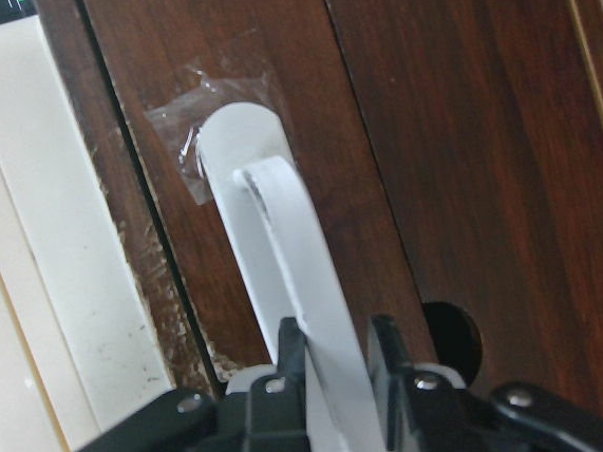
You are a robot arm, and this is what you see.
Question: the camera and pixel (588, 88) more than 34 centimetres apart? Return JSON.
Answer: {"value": false}

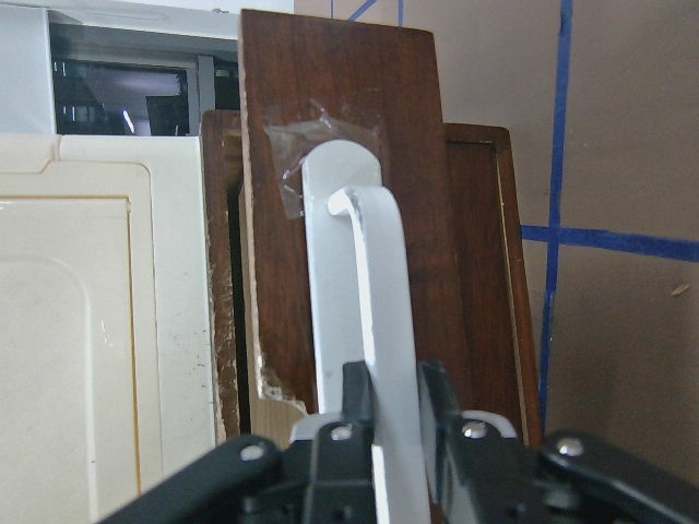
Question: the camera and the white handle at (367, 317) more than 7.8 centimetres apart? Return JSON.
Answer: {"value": true}

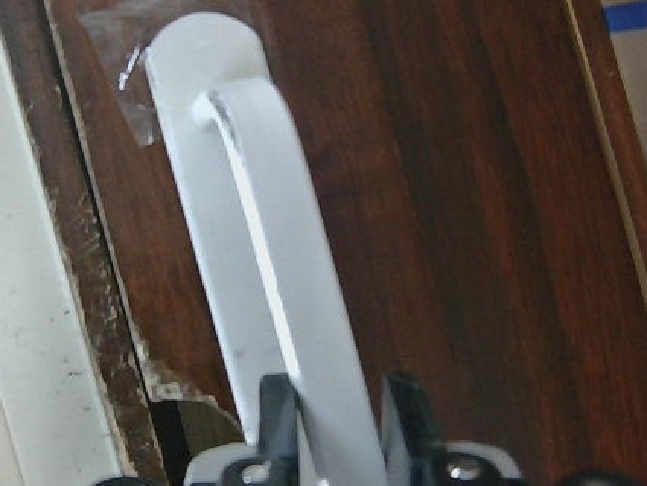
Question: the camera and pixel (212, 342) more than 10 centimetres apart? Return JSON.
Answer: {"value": true}

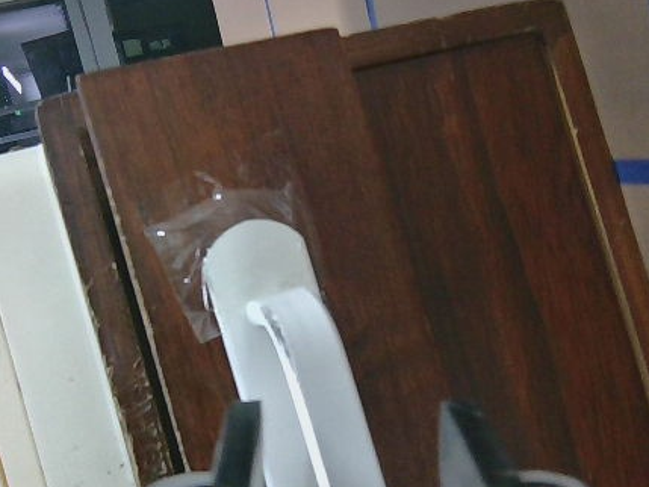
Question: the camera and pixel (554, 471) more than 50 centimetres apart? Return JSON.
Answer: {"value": false}

